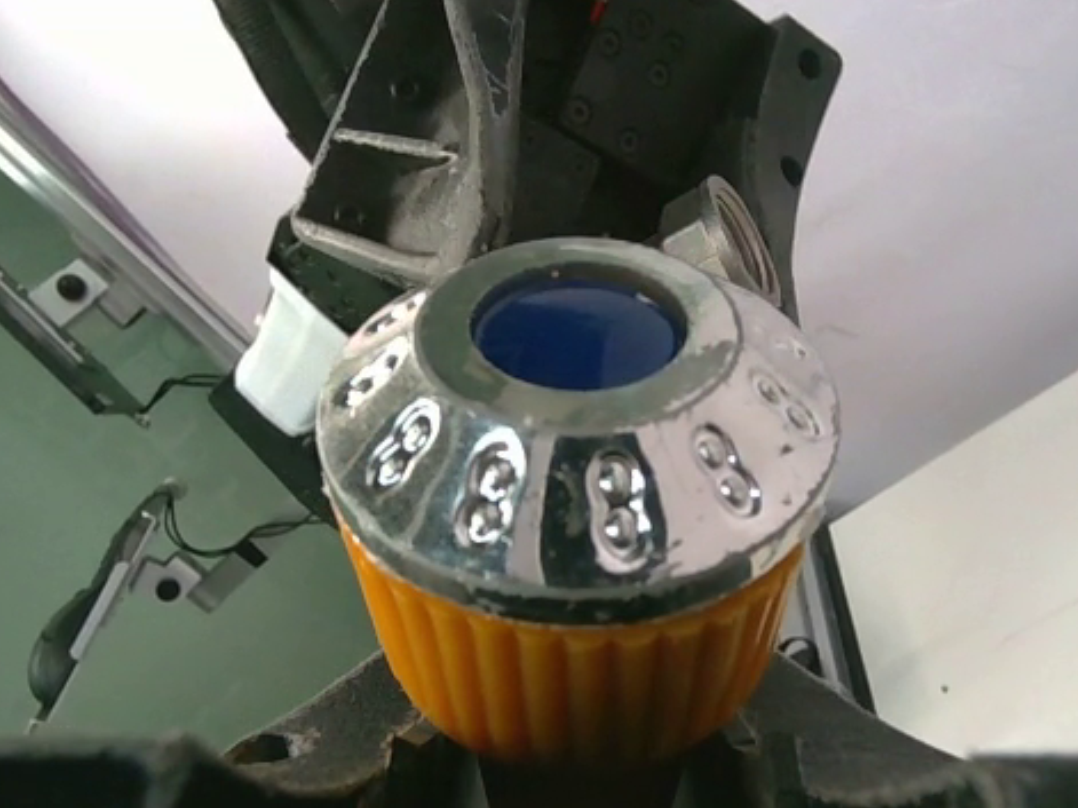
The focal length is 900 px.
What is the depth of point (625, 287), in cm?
7.1
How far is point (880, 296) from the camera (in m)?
0.739
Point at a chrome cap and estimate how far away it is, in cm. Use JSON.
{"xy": [527, 502], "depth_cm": 5.6}
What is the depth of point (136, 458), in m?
1.032
